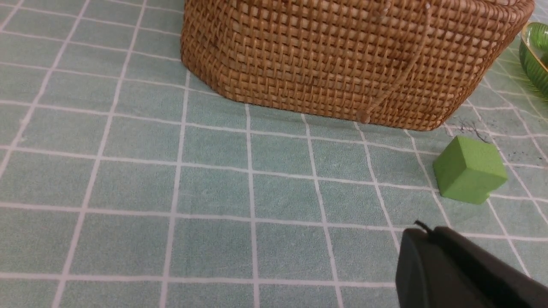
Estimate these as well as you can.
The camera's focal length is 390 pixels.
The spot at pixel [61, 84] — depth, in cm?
29.0 cm.
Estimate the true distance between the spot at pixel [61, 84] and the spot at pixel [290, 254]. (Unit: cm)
21.0 cm.
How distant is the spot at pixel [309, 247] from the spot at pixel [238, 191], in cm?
6.1 cm.
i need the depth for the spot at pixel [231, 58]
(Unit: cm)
28.7 cm.
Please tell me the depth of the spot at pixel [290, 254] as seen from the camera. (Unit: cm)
24.0 cm.
